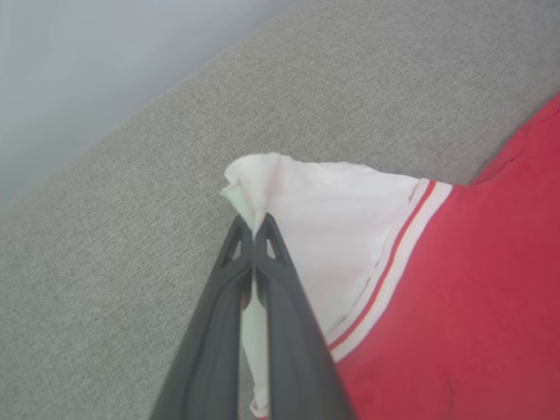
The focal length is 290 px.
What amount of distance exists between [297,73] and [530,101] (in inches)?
7.05

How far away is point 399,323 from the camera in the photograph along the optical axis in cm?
17.3

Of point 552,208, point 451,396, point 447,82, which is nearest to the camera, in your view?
point 451,396

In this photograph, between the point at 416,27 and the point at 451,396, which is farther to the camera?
the point at 416,27

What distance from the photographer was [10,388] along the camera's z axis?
0.173m

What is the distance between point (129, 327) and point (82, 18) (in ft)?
0.960

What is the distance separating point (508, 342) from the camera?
0.169 metres

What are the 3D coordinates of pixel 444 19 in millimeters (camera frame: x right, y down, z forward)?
(145, -168, 247)

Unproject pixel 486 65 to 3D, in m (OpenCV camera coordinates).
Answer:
(0.165, -0.116, 0.227)

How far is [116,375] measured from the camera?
0.563 feet

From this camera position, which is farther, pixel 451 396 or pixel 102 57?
pixel 102 57

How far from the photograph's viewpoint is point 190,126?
0.754 feet

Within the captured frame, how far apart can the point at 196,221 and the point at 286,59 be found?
0.160m

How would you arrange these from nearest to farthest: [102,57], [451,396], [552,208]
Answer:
[451,396]
[552,208]
[102,57]

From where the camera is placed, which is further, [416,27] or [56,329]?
[416,27]

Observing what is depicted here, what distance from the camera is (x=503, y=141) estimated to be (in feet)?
0.676

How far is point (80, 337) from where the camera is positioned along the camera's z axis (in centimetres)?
18.0

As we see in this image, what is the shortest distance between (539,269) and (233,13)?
1.341 feet

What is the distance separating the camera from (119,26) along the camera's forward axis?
0.287 metres

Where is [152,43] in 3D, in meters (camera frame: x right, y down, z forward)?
(-0.150, -0.198, 0.322)

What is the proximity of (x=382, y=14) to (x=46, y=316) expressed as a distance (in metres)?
0.363

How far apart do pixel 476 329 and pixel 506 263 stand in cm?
4.6

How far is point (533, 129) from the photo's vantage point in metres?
0.206
